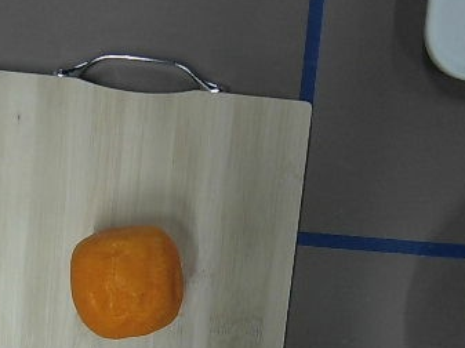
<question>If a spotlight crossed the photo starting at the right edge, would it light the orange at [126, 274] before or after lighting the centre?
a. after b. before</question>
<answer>a. after</answer>
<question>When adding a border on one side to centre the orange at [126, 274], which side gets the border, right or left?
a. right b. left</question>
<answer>b. left</answer>
